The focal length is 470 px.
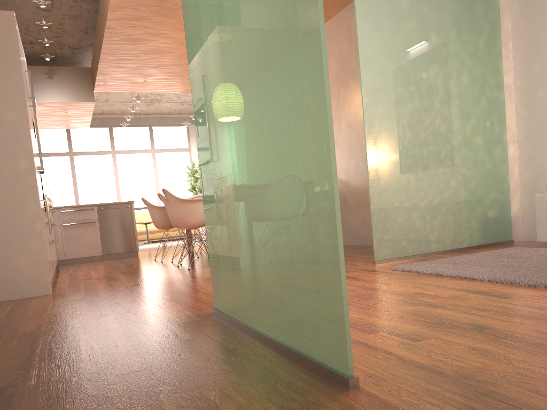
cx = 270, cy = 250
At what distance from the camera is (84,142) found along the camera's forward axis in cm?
1193

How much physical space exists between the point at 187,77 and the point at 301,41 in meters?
6.78

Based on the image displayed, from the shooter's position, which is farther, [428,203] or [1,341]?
[428,203]

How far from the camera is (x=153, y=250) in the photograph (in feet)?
30.0

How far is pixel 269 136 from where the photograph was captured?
5.23 feet

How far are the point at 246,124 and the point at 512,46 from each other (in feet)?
12.6

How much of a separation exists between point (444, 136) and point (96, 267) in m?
4.51

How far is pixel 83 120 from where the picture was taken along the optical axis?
911 centimetres

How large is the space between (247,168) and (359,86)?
13.4ft

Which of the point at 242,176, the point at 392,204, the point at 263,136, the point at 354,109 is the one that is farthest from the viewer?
the point at 354,109

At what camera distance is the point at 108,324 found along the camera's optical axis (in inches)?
96.6

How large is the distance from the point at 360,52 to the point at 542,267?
2109 mm

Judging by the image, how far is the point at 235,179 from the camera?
1951mm

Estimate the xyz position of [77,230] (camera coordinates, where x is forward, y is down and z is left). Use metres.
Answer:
(7.21, -0.31, 2.95)

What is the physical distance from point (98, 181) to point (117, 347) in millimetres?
11018

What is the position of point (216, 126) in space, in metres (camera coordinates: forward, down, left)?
(2.11, -0.56, 0.24)

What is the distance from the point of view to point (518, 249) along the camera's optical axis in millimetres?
3805

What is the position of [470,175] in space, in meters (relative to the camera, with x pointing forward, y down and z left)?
(4.22, -0.67, -1.79)

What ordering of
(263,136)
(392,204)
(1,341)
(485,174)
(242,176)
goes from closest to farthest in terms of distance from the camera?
(263,136)
(242,176)
(1,341)
(392,204)
(485,174)

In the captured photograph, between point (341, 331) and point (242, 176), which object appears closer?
point (341, 331)

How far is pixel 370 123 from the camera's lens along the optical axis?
149 inches

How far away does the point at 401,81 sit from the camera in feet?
12.8

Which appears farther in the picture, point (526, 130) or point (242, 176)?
point (526, 130)
